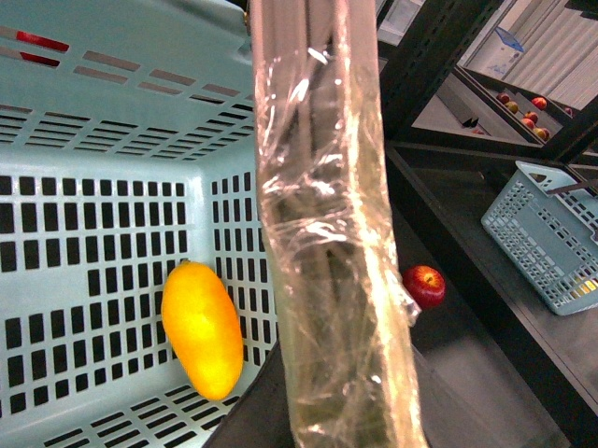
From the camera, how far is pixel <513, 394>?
It's roughly 0.686 m from the lens.

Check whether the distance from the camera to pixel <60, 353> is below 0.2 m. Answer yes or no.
No.

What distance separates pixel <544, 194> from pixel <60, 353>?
The distance is about 0.999 m.

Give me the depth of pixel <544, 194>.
Close to 0.889 m.

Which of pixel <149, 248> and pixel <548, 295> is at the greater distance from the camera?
Pixel <548, 295> is the farther one.

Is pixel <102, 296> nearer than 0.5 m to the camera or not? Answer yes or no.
Yes.

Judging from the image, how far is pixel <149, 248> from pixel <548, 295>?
0.945 m

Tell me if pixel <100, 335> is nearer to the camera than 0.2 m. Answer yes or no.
No.

